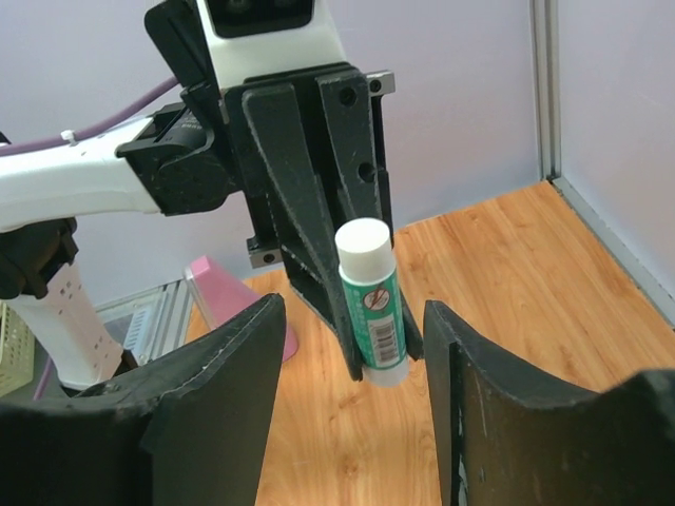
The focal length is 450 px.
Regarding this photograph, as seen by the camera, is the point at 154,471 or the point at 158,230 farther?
the point at 158,230

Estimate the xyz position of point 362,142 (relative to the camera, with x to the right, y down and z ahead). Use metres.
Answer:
(0.011, -0.047, 0.193)

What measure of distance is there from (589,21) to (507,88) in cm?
17.9

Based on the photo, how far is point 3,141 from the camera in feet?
1.36

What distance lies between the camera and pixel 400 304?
163mm

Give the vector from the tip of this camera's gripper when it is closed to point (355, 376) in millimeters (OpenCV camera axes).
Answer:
(2, 33, 32)

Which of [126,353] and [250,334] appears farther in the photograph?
[126,353]

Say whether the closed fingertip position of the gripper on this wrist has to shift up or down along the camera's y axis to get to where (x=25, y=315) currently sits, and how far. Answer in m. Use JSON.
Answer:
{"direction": "down", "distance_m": 0.049}

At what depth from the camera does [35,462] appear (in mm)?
45

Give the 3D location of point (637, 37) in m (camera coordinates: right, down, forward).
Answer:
(0.340, -0.245, 0.483)

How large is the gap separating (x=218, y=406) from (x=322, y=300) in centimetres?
12.6

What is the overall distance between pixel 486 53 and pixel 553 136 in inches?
7.86

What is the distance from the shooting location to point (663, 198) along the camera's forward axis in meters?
0.52

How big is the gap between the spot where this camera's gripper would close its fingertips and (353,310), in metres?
0.01

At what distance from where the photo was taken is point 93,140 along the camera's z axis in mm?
340

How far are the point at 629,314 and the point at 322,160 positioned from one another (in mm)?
545

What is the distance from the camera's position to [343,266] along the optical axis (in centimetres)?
15.0

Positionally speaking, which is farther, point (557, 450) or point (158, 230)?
point (158, 230)

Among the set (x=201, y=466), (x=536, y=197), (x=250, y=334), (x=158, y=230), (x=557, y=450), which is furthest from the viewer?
(x=158, y=230)

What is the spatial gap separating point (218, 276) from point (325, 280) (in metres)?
0.46

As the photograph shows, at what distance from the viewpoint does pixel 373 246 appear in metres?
0.14

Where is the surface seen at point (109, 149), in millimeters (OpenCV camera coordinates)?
(-156, -71, 320)

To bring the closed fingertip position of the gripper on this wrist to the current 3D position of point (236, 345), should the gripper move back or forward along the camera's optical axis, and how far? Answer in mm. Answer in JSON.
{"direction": "back", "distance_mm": 46}

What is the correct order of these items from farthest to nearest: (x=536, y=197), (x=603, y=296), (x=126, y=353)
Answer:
1. (x=536, y=197)
2. (x=126, y=353)
3. (x=603, y=296)

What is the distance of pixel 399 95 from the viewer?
74.2cm

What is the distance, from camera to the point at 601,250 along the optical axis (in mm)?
652

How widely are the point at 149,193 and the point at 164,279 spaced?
0.68 meters
